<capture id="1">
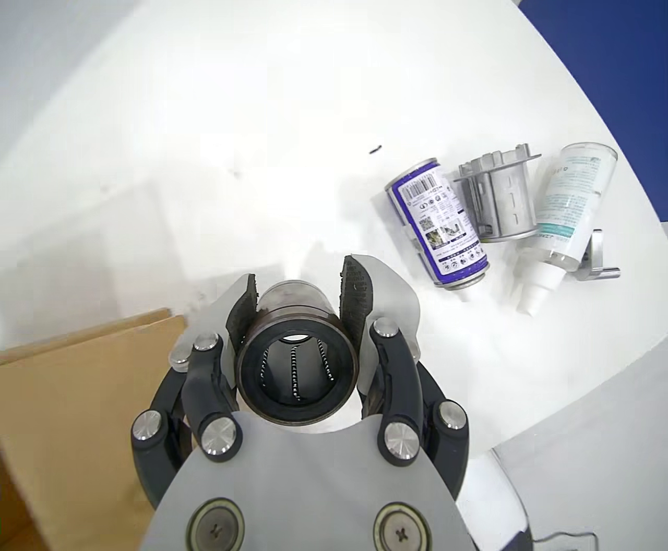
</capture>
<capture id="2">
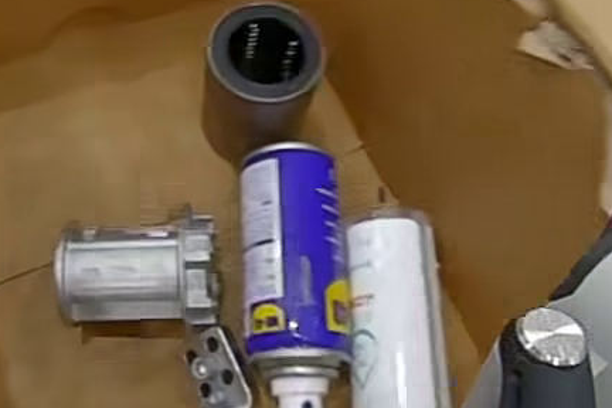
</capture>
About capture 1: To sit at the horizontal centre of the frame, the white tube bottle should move left.
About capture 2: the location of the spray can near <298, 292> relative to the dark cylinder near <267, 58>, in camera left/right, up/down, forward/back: 11 mm right, 99 mm down and 48 mm back
